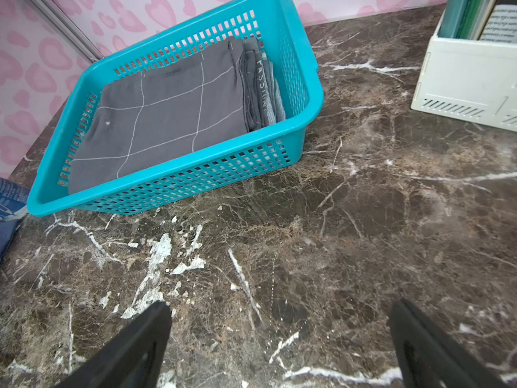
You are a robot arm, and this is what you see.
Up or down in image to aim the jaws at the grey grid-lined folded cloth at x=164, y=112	up
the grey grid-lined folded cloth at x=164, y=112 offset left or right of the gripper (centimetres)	left 15.9
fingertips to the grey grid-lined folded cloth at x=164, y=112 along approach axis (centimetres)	26.3
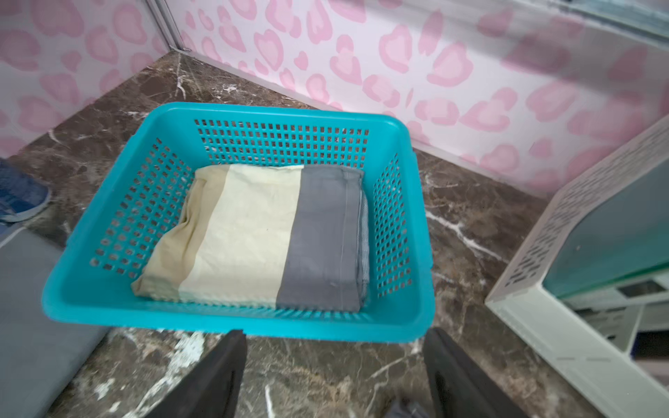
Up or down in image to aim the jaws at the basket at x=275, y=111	up
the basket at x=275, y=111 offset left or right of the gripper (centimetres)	left 8.2
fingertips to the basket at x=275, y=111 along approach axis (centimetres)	28.6
